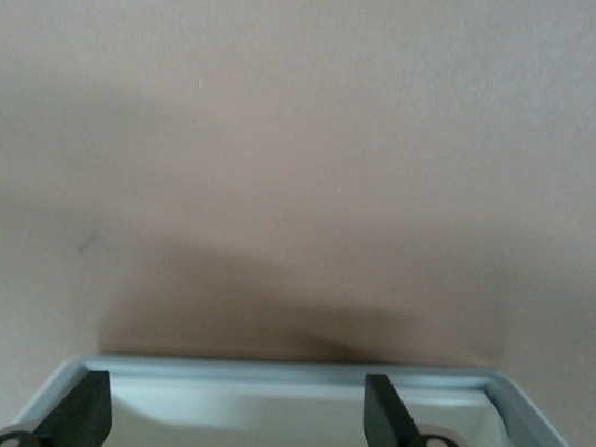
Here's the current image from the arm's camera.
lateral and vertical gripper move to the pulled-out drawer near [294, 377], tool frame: Right 2.8 centimetres, then down 3.6 centimetres.
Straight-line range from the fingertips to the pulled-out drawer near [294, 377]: 11.3 centimetres.
